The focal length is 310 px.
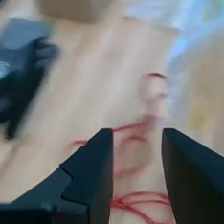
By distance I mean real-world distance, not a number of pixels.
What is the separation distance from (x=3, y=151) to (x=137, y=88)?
7.24 inches

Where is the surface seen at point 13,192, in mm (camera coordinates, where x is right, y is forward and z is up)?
(-105, 333, -84)

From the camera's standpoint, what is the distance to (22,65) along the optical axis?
1.432 feet

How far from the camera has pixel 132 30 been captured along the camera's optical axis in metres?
0.490

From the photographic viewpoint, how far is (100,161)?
0.078m

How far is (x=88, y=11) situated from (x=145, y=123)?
0.736 ft

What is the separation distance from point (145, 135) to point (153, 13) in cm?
24.4

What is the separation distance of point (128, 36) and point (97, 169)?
1.408 ft

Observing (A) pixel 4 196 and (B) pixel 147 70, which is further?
(B) pixel 147 70

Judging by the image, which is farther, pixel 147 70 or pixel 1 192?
pixel 147 70

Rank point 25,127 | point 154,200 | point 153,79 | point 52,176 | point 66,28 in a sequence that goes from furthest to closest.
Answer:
1. point 66,28
2. point 153,79
3. point 25,127
4. point 154,200
5. point 52,176

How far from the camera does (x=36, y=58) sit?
0.442 metres

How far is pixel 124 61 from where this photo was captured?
445 mm

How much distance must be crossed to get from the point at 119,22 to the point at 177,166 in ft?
1.470

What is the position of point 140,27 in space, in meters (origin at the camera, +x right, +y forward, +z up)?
(0.045, 0.492, 0.137)

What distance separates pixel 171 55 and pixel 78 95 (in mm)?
149

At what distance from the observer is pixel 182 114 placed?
379 mm

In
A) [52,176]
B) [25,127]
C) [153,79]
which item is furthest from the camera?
[153,79]

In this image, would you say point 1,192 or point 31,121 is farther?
point 31,121

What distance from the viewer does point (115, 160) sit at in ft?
1.141

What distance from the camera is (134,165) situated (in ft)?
1.123

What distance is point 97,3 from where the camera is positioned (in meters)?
0.502

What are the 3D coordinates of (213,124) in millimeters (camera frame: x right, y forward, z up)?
(120, 367, -15)
